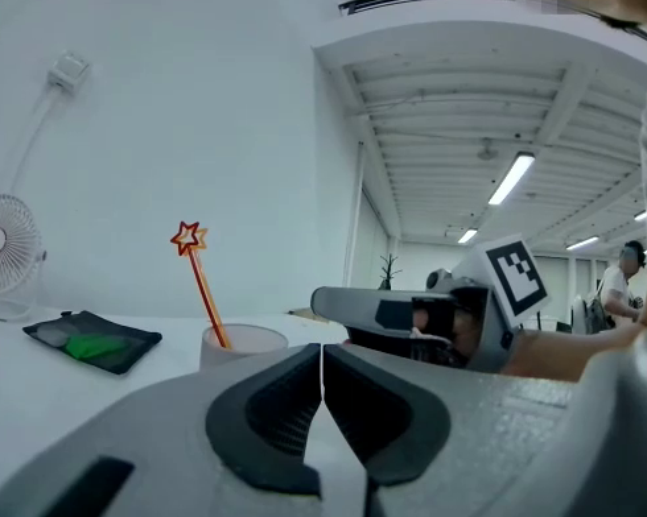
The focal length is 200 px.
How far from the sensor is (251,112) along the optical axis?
2.204 ft

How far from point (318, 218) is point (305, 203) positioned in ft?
0.653

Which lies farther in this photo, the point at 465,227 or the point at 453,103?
the point at 465,227

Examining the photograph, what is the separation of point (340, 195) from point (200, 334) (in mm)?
1498

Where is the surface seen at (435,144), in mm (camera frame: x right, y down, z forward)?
(1377, -1391, 2050)

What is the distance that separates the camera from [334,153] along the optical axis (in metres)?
1.450

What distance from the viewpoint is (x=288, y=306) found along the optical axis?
3.547 ft

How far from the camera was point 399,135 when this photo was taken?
205.1 centimetres

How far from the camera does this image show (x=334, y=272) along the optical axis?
1.688 meters

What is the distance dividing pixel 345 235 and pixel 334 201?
40.8cm

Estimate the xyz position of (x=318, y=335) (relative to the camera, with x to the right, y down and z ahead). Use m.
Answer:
(-0.013, 0.217, 0.540)

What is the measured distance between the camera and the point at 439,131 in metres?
1.836

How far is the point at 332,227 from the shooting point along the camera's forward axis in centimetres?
153.6

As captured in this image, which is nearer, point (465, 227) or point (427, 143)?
point (427, 143)

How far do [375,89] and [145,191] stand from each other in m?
2.058

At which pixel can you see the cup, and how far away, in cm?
[242, 342], 18.5 cm

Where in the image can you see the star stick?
[201, 281]

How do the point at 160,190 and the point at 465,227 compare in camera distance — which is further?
the point at 465,227

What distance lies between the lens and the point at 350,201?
192.1 centimetres
